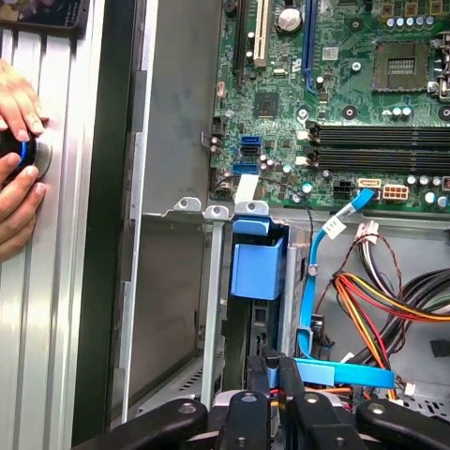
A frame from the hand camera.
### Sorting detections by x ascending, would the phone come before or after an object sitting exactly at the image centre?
before

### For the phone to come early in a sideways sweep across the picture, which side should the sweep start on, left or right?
left

